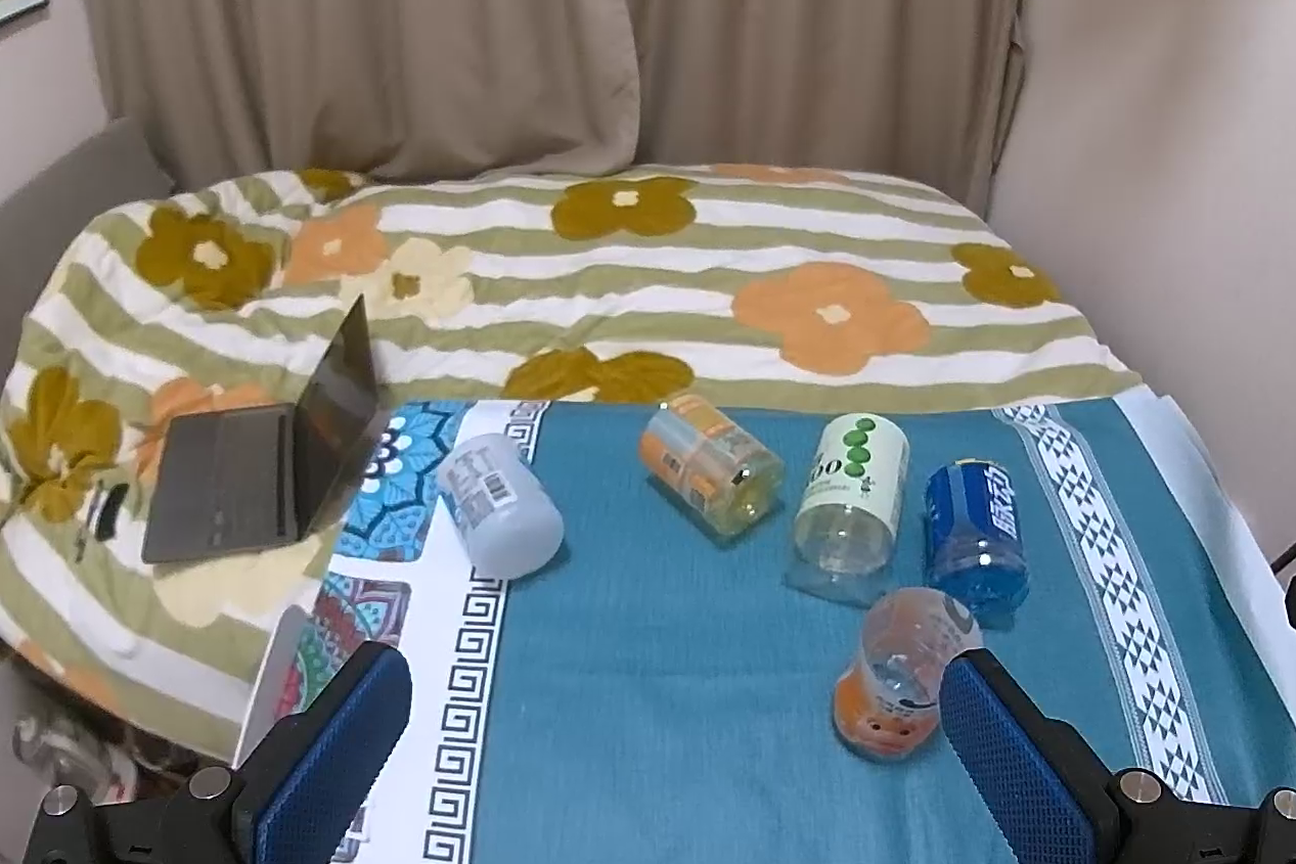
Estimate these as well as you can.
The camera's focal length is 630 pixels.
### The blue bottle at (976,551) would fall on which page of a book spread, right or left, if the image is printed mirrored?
left

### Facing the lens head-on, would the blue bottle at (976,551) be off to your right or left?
left

